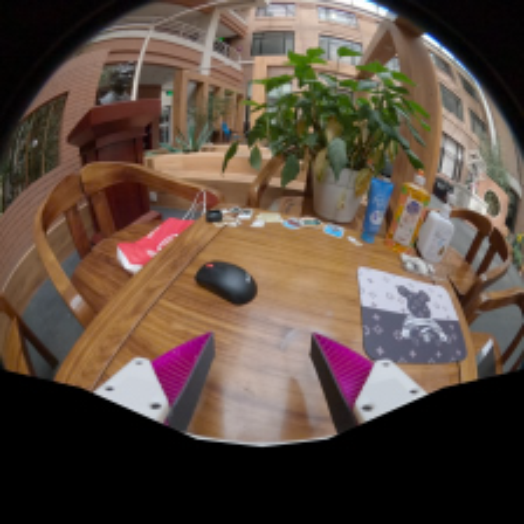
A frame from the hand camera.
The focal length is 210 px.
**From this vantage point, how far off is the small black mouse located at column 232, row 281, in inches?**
11.5

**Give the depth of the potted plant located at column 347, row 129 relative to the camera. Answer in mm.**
738

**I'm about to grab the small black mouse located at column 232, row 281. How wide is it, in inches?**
2.1

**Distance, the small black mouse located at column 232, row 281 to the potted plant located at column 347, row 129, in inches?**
35.1

